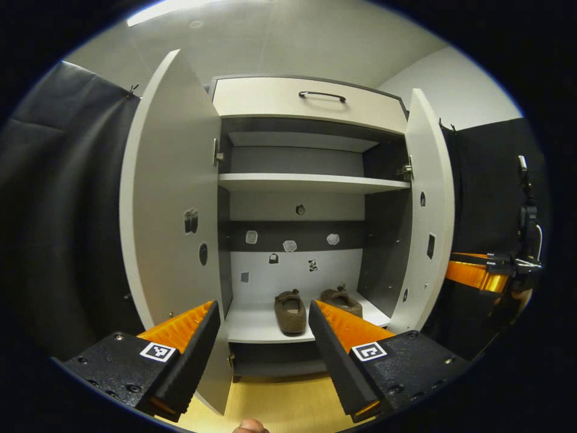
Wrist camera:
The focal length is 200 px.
Is the bottom shelf @ x=256, y=328 at less than 600 millimetres from the camera? Answer: yes
Length of the straight line joining the spot at x=275, y=159 and the bottom shelf @ x=256, y=328? Use millimetres. Number only. Answer: 604
Give the 3D distance separating the spot at x=283, y=248 and the spot at x=264, y=299. Use millimetres. Number only. Answer: 225
distance from camera to the spot at x=104, y=212? Use millimetres. Number only. Answer: 435
Depth estimate for the spot at x=283, y=248, please. Use millimetres. Number only. Answer: 651
Estimate depth: the spot at x=329, y=86. Use millimetres. Number only. Answer: 372
is the spot at x=377, y=100 nearer to camera compared to the spot at x=386, y=297 Answer: yes
Work out how far the spot at x=264, y=299 is from the camera's viewpoint. Use millimetres. Number only. Answer: 634
